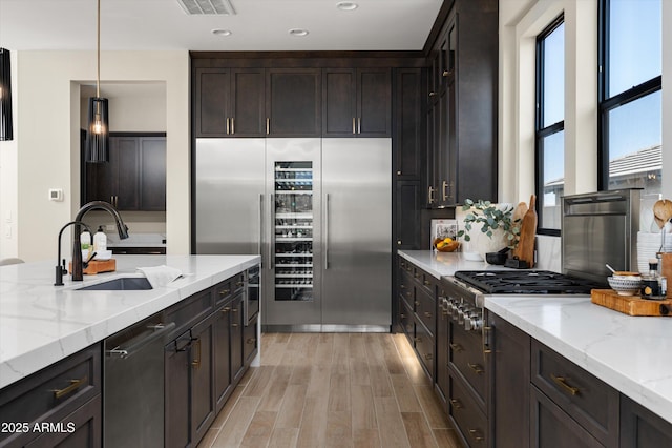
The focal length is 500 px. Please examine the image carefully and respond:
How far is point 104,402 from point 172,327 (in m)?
0.61

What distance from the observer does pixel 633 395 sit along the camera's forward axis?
0.94 meters

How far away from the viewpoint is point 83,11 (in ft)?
14.0

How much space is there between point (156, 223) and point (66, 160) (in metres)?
1.78

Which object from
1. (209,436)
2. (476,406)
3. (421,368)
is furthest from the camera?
(421,368)

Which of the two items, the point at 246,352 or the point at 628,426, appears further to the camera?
the point at 246,352

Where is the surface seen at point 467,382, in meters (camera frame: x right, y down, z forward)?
(0.63, 0.75, 2.37)

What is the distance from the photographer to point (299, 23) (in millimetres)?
4535

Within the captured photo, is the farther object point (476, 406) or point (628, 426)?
point (476, 406)

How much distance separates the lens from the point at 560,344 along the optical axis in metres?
1.26

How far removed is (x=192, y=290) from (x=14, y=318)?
89cm

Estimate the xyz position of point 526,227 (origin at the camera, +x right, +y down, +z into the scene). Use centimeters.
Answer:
(119, 2, 312)

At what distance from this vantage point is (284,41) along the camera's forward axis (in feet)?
16.4

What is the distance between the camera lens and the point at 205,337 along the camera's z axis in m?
2.55

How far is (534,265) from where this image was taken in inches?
123

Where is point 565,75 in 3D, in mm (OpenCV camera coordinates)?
(1284, -831, 2795)

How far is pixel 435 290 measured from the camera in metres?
3.17

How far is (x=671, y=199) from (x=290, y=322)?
4042 millimetres

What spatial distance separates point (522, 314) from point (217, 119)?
441 cm

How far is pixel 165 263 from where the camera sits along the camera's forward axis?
11.0 ft

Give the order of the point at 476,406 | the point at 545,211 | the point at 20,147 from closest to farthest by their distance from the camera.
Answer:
1. the point at 476,406
2. the point at 545,211
3. the point at 20,147

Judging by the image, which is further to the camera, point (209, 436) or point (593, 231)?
point (209, 436)

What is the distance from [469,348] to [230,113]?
391 centimetres
